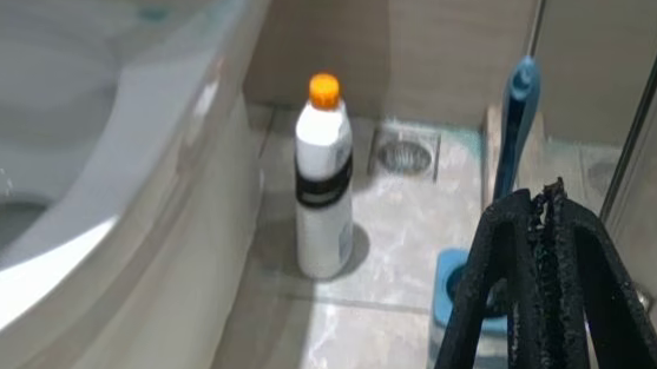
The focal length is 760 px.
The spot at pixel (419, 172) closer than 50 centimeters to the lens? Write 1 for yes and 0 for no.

0

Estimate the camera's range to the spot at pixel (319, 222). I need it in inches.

It's about 31.6 inches away.

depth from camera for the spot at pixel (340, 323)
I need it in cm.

Roughly 85.3 centimeters from the viewpoint.

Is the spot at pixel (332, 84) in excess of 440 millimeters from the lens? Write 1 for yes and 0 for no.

1

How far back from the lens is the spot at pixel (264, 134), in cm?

Roughly 106.5 centimeters from the viewpoint.

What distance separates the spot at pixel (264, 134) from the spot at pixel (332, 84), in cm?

32.1 centimeters

